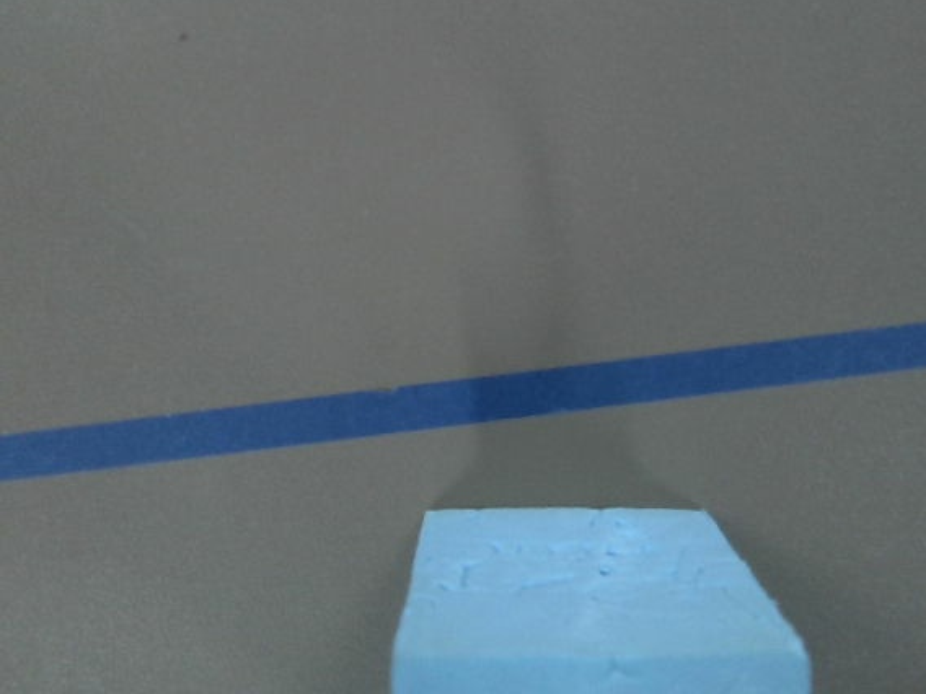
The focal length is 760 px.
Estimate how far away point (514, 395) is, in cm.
16.4
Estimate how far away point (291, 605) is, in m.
0.167
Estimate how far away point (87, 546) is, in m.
0.164
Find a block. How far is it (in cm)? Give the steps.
Location: (571, 600)
Endpoints: (406, 601), (771, 601)
Apparent span = 771 − 406 = 365 px
True span ≈ 6.0 cm
Distance = focal length × true span / apparent span = 760 × 6.0 / 365 = 12.5 cm
